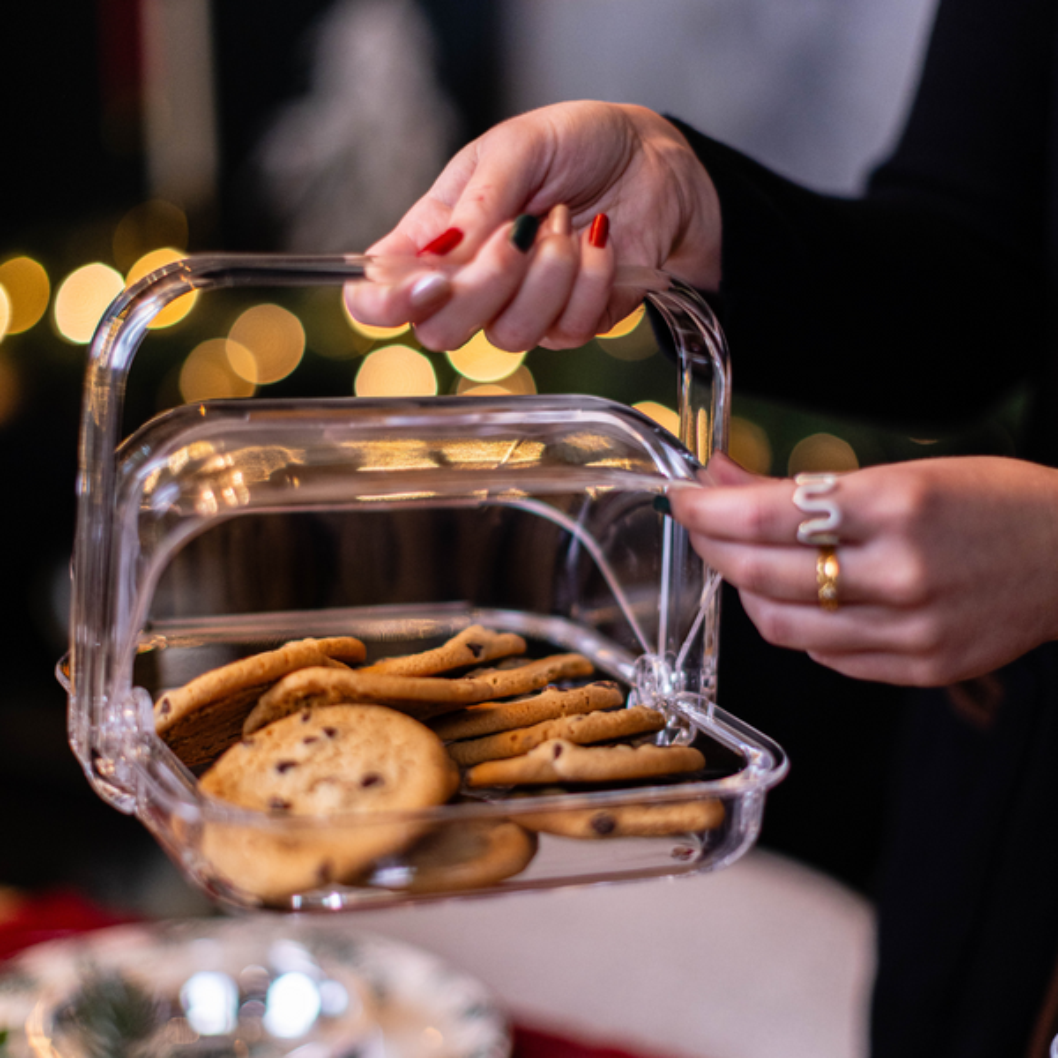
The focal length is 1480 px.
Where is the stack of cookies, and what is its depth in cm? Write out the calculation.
Location: (409, 759)
Edge pixels: (187, 764), (700, 753)
Span in pixels = √((700 − 187)² + (764 − 753)²) = 513 px
Physical span ≈ 17.7 cm
Distance from the camera = focal length × physical span / span in pixels = 1480 × 17.7 / 513 = 51.1 cm
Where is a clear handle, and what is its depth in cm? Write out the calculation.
Location: (106, 439)
Edge pixels: (80, 535), (693, 291)
Span in pixels = √((693 − 80)² + (535 − 291)²) = 660 px
Physical span ≈ 23.7 cm
Distance from the camera = focal length × physical span / span in pixels = 1480 × 23.7 / 660 = 53.1 cm
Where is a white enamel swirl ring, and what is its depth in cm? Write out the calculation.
Location: (819, 506)
Edge pixels: (813, 475), (820, 545)
Span in pixels = √((820 − 813)² + (545 − 475)²) = 70 px
Physical span ≈ 2.4 cm
Distance from the camera = focal length × physical span / span in pixels = 1480 × 2.4 / 70 = 50.7 cm
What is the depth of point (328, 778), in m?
0.502
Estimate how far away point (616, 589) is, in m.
0.666
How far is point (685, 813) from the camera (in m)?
0.491
